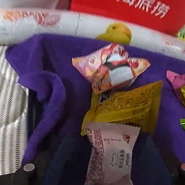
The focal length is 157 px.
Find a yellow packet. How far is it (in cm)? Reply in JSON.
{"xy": [131, 107], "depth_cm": 14.7}
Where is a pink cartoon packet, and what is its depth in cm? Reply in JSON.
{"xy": [110, 70], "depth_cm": 14.7}
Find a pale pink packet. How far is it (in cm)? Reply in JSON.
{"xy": [110, 161], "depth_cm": 13.5}
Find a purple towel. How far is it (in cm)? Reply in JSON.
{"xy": [49, 102], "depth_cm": 14.6}
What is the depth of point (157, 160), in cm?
8.7
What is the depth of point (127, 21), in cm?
25.4
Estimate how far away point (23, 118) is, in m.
0.152
